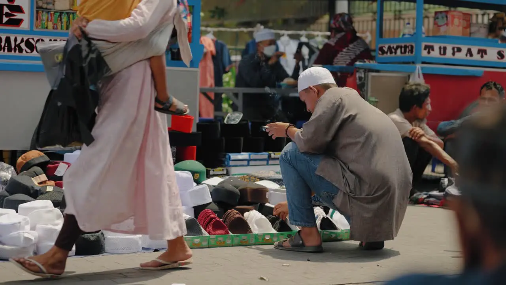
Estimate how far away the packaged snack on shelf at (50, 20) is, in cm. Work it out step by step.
Edge pixels: (51, 11), (49, 29)
Physical size ≈ 18.3 cm
Size in pixels = sqrt((51 - 49)^2 + (29 - 11)^2) = 18 px
Focal length ≈ 1490 px
Depth = focal length * physical size / size in pixels = 1490 * 18.3 / 18 = 1514.8 cm
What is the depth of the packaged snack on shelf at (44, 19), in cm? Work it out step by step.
Edge pixels: (45, 11), (44, 28)
Physical size ≈ 17.5 cm
Size in pixels = sqrt((45 - 44)^2 + (28 - 11)^2) = 17 px
Depth = focal length * physical size / size in pixels = 1490 * 17.5 / 17 = 1533.8 cm
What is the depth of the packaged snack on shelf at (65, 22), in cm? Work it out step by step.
Edge pixels: (65, 12), (65, 30)
Physical size ≈ 18.3 cm
Size in pixels = 30 - 12 = 18 px
Depth = focal length * physical size / size in pixels = 1490 * 18.3 / 18 = 1514.8 cm
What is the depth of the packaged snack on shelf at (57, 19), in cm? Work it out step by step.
Edge pixels: (58, 12), (56, 29)
Physical size ≈ 18.2 cm
Size in pixels = sqrt((58 - 56)^2 + (29 - 12)^2) = 17 px
Depth = focal length * physical size / size in pixels = 1490 * 18.2 / 17 = 1595.2 cm
